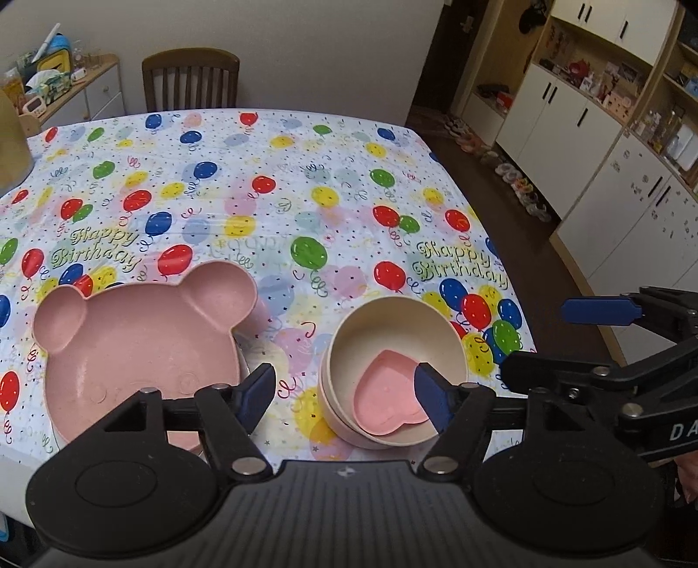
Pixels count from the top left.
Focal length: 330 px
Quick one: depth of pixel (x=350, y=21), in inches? 37.0
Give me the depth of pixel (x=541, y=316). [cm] 145.7
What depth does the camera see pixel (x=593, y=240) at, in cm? 153.2
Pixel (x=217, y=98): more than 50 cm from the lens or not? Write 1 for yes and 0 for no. 1
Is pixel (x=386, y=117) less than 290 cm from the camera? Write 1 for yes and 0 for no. 1
